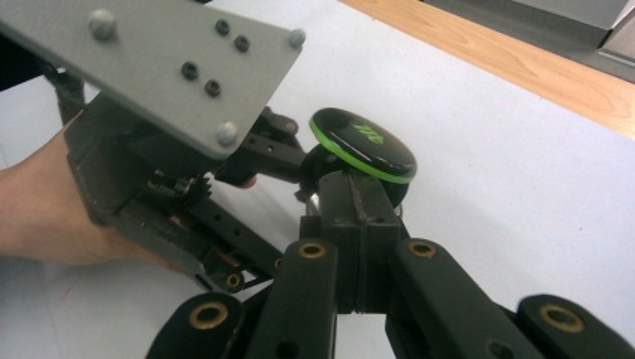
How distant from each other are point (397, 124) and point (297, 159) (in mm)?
138

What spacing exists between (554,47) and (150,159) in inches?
64.44

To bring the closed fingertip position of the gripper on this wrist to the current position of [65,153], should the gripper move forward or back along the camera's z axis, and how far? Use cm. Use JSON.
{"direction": "forward", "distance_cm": 2.5}

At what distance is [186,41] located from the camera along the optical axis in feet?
0.235

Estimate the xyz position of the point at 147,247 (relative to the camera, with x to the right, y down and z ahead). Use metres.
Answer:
(-0.056, 0.023, 0.108)

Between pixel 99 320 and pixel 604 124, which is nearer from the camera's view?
pixel 99 320

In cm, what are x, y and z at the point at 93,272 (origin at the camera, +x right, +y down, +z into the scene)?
(-15.2, 6.4, 22.0)

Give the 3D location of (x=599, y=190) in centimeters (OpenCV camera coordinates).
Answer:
(19.4, 0.8, 22.2)

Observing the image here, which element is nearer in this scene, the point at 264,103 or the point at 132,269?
the point at 264,103

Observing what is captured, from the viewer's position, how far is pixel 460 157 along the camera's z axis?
0.249 metres

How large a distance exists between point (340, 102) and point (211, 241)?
213 mm

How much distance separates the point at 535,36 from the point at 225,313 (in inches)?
66.12

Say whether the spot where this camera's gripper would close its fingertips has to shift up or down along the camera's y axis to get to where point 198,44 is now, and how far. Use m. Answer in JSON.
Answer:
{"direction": "up", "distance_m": 0.037}

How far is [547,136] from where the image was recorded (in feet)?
0.829

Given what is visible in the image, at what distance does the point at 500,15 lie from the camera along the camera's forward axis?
56.43 inches

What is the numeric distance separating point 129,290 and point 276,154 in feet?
0.464

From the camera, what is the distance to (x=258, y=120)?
0.162m

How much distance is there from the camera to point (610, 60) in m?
1.214

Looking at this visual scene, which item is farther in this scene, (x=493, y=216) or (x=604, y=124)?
(x=604, y=124)

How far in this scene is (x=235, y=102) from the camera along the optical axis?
0.246 feet

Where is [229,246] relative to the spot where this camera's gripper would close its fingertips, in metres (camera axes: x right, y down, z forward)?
(-0.040, 0.018, 0.005)

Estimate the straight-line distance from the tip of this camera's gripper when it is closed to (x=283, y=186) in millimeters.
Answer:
141

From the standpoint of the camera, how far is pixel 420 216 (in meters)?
0.224

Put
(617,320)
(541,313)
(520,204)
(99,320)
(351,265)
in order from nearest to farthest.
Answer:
(541,313) → (351,265) → (617,320) → (99,320) → (520,204)

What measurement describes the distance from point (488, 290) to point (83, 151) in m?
0.209

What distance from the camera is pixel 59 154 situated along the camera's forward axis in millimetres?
138

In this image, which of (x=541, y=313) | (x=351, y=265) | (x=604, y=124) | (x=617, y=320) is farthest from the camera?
(x=604, y=124)
